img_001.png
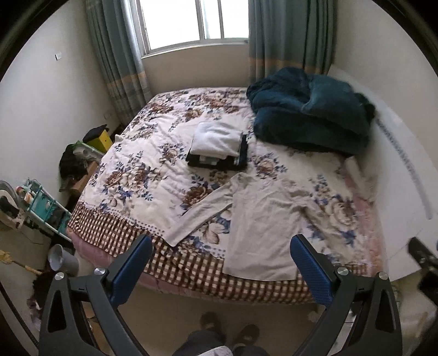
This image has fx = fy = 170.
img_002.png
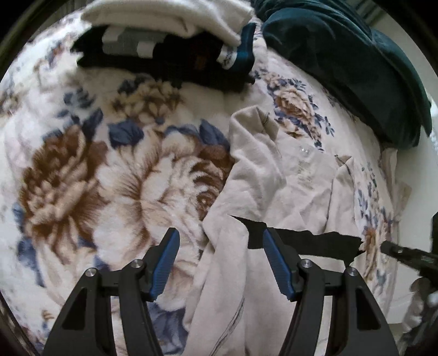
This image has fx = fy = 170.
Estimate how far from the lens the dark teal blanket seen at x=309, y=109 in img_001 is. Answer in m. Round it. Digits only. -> 0.61
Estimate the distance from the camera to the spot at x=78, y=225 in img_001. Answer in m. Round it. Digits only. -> 0.57
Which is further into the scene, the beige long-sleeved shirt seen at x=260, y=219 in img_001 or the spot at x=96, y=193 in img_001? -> spot at x=96, y=193 in img_001
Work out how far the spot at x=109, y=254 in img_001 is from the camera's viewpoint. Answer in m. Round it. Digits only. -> 0.49
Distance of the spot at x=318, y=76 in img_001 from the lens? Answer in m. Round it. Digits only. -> 0.71
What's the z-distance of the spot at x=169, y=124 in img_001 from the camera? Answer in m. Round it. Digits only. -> 0.97
